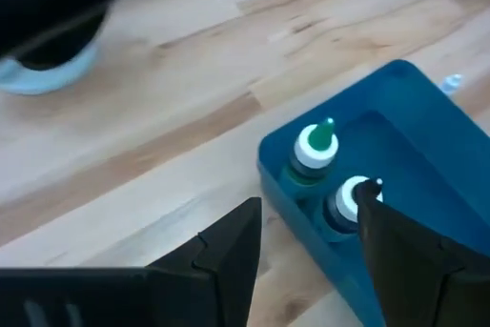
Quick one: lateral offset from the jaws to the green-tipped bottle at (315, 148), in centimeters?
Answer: Right: 1 cm
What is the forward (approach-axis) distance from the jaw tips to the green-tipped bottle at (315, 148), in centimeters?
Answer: 10 cm
